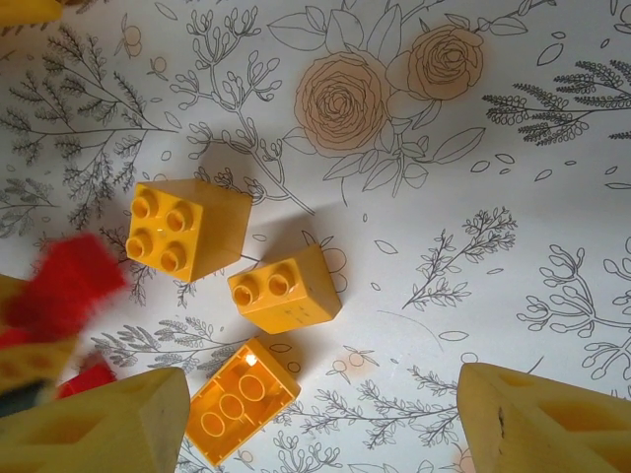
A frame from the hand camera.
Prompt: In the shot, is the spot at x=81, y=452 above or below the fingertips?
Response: In the shot, the spot at x=81, y=452 is below the fingertips.

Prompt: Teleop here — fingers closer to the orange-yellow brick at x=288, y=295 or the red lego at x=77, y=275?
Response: The closer one is the orange-yellow brick.

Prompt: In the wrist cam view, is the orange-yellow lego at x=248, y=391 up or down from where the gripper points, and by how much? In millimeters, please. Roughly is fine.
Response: Moving 62 mm down aligns it.

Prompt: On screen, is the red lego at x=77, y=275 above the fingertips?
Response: Yes.

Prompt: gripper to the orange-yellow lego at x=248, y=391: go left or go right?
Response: Easy: left.

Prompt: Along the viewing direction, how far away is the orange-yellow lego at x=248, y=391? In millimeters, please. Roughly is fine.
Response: 169 mm from the camera.

